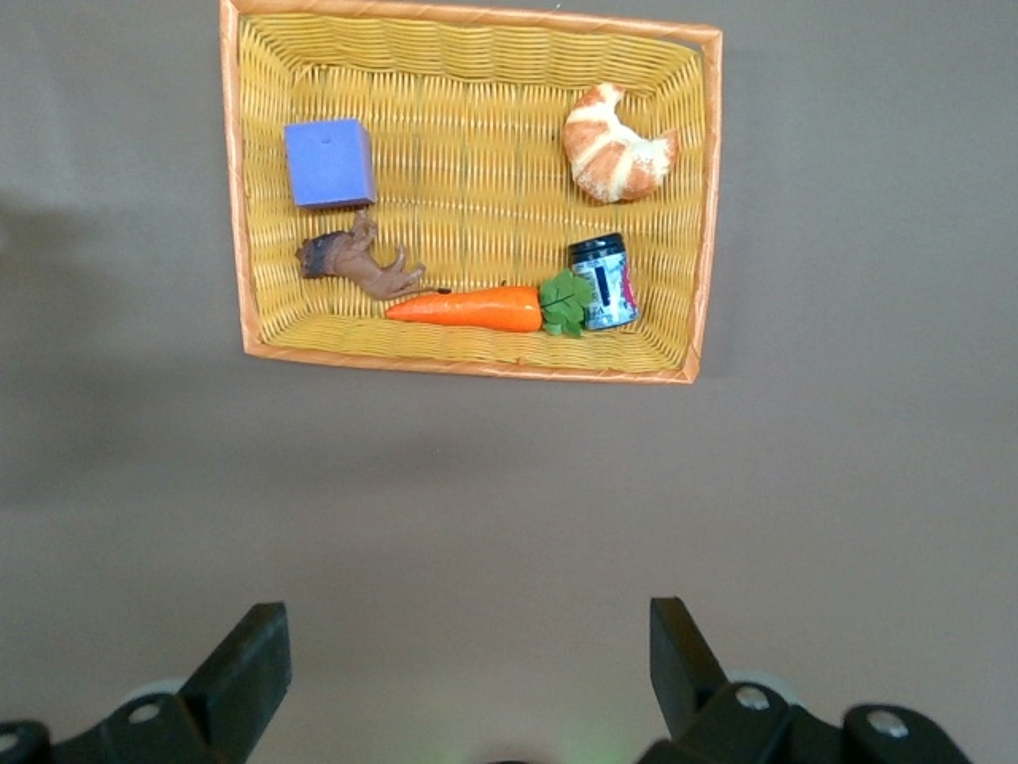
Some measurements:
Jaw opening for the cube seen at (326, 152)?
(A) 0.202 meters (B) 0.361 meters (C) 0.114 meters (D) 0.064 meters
(D)
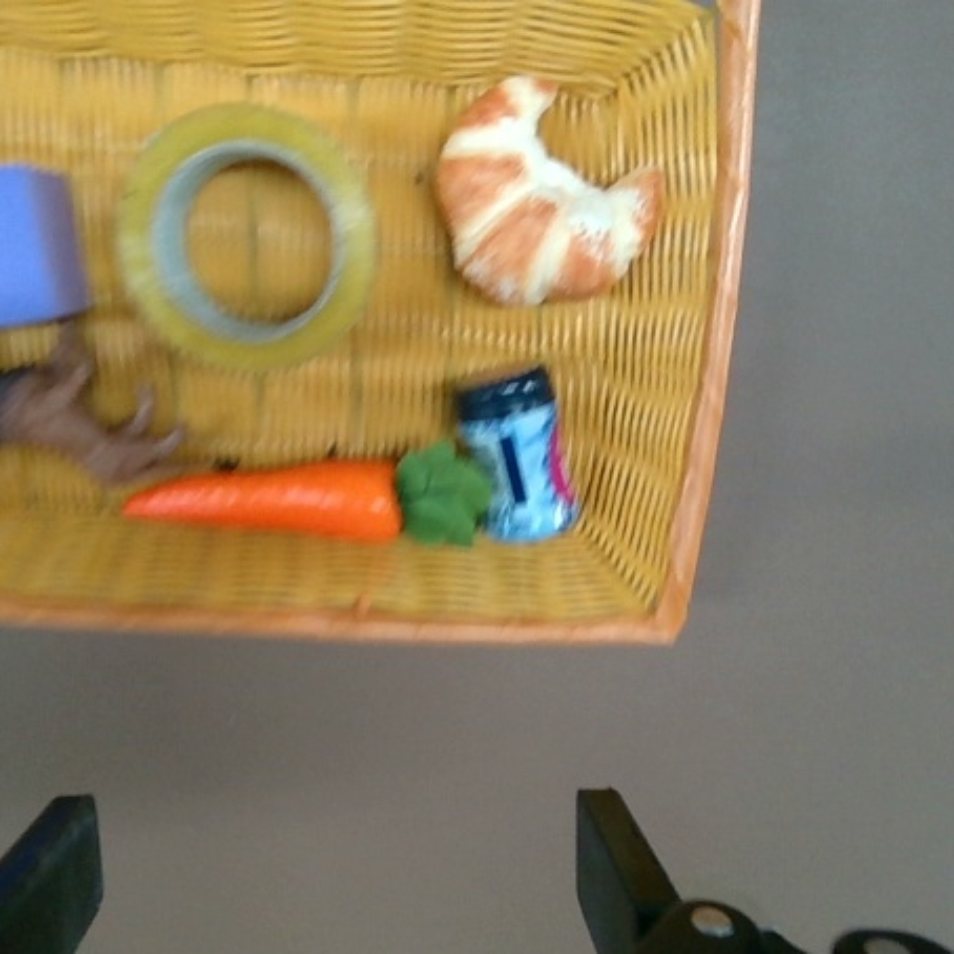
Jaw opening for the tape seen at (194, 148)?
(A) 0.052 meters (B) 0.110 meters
(B)
